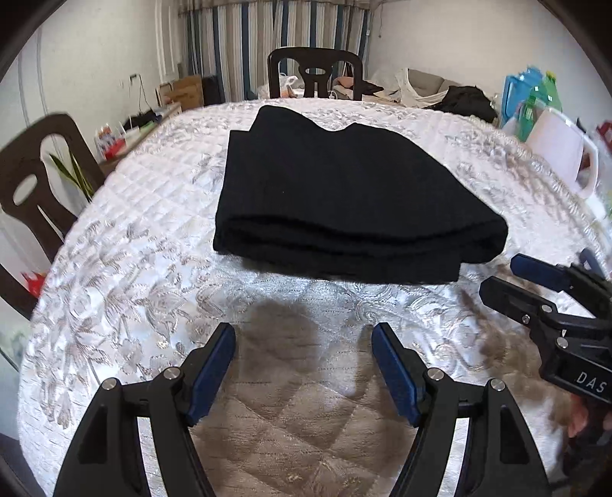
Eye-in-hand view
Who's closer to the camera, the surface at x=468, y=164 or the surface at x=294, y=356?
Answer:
the surface at x=294, y=356
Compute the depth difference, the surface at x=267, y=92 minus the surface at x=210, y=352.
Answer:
1.363 m
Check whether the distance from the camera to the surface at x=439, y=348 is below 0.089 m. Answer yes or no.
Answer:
no
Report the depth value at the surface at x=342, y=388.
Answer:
0.104 m
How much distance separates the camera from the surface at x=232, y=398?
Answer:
0.099 m
